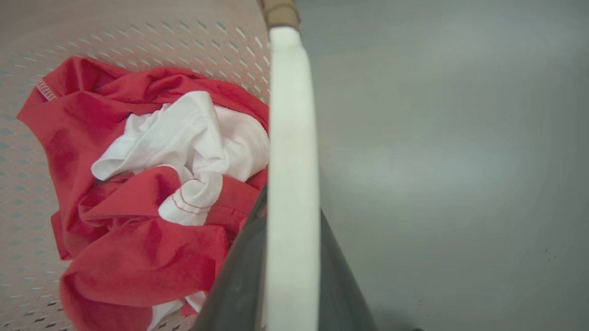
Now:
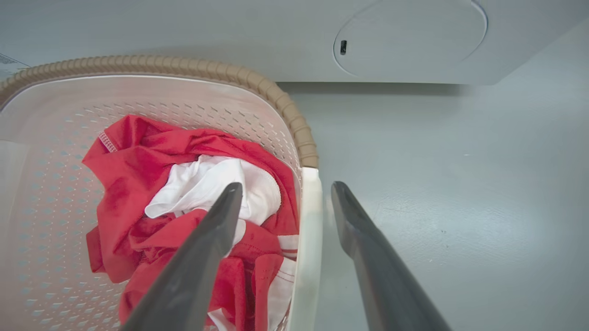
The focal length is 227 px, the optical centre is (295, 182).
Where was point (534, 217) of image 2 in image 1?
[468, 36]
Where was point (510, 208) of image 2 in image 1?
[451, 33]
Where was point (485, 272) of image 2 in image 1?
[437, 76]
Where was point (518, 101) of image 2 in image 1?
out of view
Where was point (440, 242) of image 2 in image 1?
[406, 62]
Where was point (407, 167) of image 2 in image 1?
[382, 18]
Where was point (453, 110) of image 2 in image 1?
out of view
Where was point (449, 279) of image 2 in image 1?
[413, 84]
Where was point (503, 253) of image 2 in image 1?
[448, 62]
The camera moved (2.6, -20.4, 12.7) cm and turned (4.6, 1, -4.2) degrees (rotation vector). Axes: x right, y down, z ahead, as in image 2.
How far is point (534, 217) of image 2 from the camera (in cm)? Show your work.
Same point in image 1: (468, 36)
Lens distortion: too large to triangulate
Estimated depth ≈ 21.2 cm
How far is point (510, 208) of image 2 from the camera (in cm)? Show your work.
Same point in image 1: (451, 33)
Lens distortion: too large to triangulate
Estimated depth ≈ 21.9 cm
